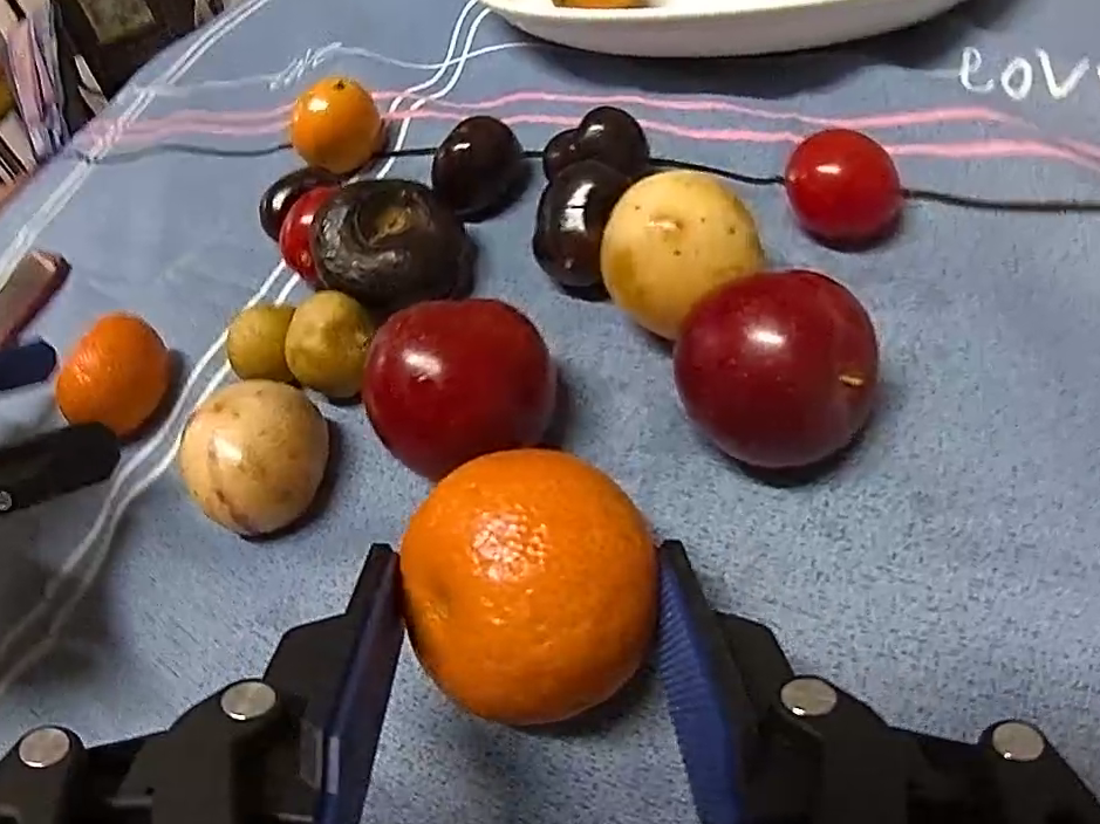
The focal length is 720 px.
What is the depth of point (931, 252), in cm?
15.5
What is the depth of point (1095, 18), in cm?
18.2
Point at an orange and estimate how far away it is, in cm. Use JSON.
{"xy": [525, 558], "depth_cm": 10.1}
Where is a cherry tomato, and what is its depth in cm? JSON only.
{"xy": [844, 184], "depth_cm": 15.6}
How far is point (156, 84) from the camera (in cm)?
47.1
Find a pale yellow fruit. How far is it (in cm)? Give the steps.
Position in the image: (681, 237)
Opposite edges: (611, 295), (737, 195)
Span in the image = √((737 - 611)² + (295 - 195)²) = 161 px
Physical span ≈ 3.5 cm
Distance from the camera = focal length × physical span / span in the image = 720 × 3.5 / 161 = 15.7 cm
